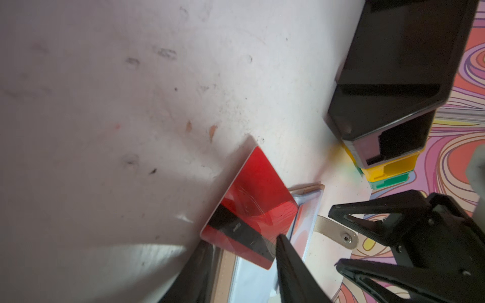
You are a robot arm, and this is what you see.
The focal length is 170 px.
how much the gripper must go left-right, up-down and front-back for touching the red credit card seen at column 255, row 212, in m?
Roughly 0.008 m to the right, 0.005 m up and 0.018 m forward.
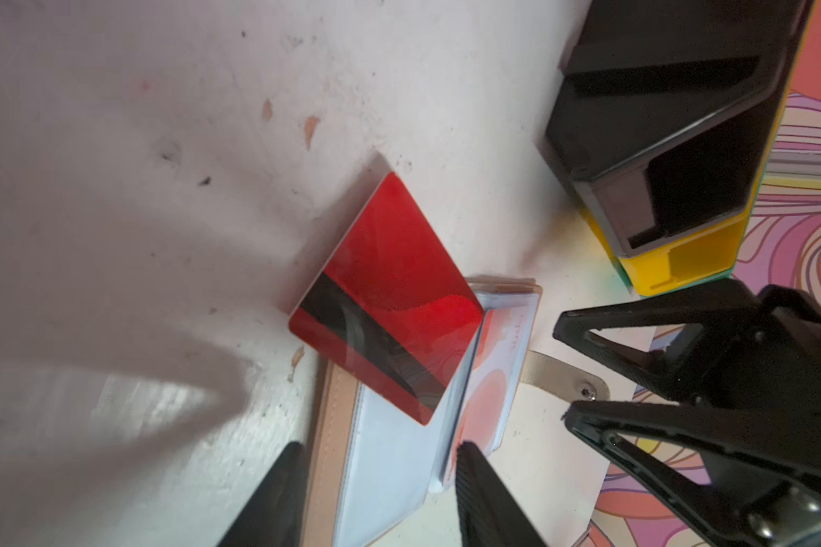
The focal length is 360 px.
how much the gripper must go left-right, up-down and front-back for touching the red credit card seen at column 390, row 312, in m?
Roughly 0.004 m to the right, 0.020 m up and 0.039 m forward.
